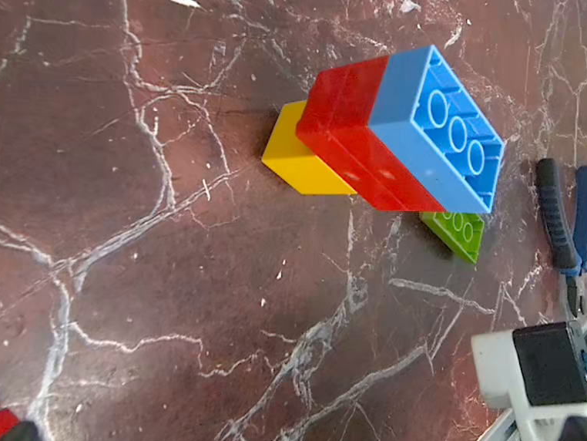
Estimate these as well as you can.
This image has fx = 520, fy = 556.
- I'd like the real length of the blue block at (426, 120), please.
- About 72 mm
